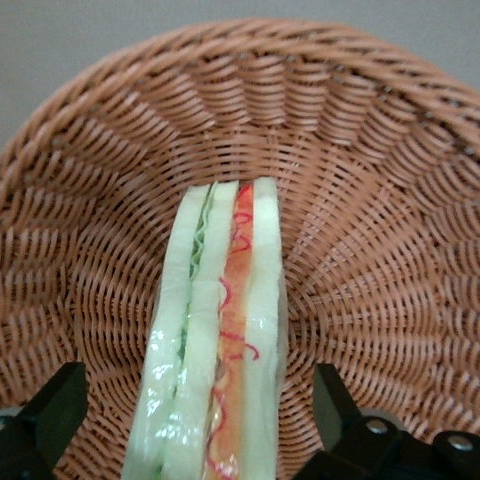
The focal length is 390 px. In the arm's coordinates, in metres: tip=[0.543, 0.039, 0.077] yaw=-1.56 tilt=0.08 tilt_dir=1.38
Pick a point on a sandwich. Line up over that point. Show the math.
Sandwich: pixel (219, 330)
Spot straight below the gripper: (202, 369)
Error right in the picture ≈ 0.009 m
Error up in the picture ≈ 0.022 m
Picture right, in the arm's axes = (cos(yaw), sin(yaw)) = (cos(-1.56), sin(-1.56)) = (0.011, -1.000)
Picture up, in the arm's axes = (-sin(yaw), cos(yaw)) = (1.000, 0.011)
Move = error right × picture right + error up × picture up = 0.009 × (0.011, -1.000) + 0.022 × (1.000, 0.011) = (0.022, -0.009) m
New position = tip + move = (0.543, 0.039) + (0.022, -0.009) = (0.565, 0.030) m
Length of the move = √(0.022² + (-0.009)²) = 0.024 m
Lined up before the move (within 0.02 m)? 0.024 ≥ 0.02, so no
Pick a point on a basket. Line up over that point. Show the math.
Basket: pixel (389, 230)
Spot straight below the gripper: (202, 369)
Error right in the picture ≈ 0.093 m
Error up in the picture ≈ 0.052 m
Picture right, in the arm's axes = (cos(yaw), sin(yaw)) = (cos(-1.56), sin(-1.56)) = (0.011, -1.000)
Picture up, in the arm's axes = (-sin(yaw), cos(yaw)) = (1.000, 0.011)
Move = error right × picture right + error up × picture up = 0.093 × (0.011, -1.000) + 0.052 × (1.000, 0.011) = (0.053, -0.092) m
New position = tip + move = (0.543, 0.039) + (0.053, -0.092) = (0.596, -0.053) m
Length of the move = √(0.053² + (-0.092)²) = 0.106 m
Lined up before the move (within 0.02 m)? 0.106 ≥ 0.02, so no
